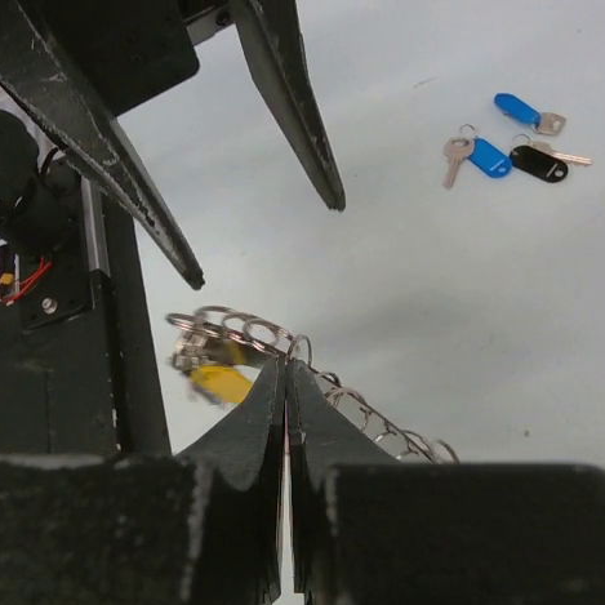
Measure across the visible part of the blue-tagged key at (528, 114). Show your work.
Physical span ≈ 6.2 cm
Edge pixels: (494, 100), (562, 129)
Apparent span = √((562 − 494)² + (129 − 100)²) = 74 px
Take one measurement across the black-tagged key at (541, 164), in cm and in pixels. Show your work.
Physical span ≈ 4.7 cm
Edge pixels: (513, 151), (566, 177)
Apparent span = √((566 − 513)² + (177 − 151)²) = 59 px
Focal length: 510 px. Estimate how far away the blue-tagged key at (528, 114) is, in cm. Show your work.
Distance from the camera = focal length × physical span ÷ apparent span = 510 × 6.2 ÷ 74 = 42.7 cm
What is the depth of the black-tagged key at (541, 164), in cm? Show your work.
Distance from the camera = focal length × physical span ÷ apparent span = 510 × 4.7 ÷ 59 = 40.6 cm
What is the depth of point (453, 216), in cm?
41.4
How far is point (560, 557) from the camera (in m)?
0.030
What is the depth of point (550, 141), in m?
0.421
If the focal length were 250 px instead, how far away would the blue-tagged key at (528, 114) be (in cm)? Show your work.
Distance from the camera = focal length × physical span ÷ apparent span = 250 × 6.2 ÷ 74 = 20.9 cm
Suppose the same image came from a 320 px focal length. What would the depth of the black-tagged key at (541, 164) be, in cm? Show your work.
Distance from the camera = focal length × physical span ÷ apparent span = 320 × 4.7 ÷ 59 = 25.5 cm
